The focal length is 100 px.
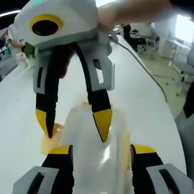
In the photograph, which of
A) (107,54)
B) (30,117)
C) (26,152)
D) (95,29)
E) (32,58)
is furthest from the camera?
(32,58)

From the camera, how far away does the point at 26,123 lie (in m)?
0.247

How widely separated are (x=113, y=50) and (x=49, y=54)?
674mm

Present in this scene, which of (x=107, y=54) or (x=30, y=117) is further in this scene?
(x=30, y=117)

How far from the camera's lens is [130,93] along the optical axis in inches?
12.29

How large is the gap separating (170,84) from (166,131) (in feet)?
6.248

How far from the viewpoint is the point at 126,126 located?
22.7 centimetres

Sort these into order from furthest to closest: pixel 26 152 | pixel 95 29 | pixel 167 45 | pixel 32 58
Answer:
pixel 167 45 > pixel 32 58 > pixel 26 152 > pixel 95 29

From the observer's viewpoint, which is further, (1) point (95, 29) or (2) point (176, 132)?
(2) point (176, 132)

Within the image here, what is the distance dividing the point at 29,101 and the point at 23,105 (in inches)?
1.47

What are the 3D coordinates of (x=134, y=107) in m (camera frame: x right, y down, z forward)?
(0.110, 0.029, 0.270)

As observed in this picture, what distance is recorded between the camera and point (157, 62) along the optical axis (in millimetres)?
2308

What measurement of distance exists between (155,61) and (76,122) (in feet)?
9.672

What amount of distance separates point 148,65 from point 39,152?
2.635m

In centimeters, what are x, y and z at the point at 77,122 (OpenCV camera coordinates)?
(-5.1, 6.6, 24.7)

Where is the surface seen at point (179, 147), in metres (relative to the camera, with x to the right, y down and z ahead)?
(0.209, 0.128, 0.155)

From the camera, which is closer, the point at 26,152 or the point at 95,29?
the point at 95,29

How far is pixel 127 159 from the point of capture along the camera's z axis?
0.167 meters

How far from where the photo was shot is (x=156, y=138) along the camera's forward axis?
0.190 m

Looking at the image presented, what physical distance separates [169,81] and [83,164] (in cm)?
217.7

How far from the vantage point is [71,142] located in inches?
8.11

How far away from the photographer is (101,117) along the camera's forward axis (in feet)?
0.355

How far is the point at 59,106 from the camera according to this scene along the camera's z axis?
11.59 inches
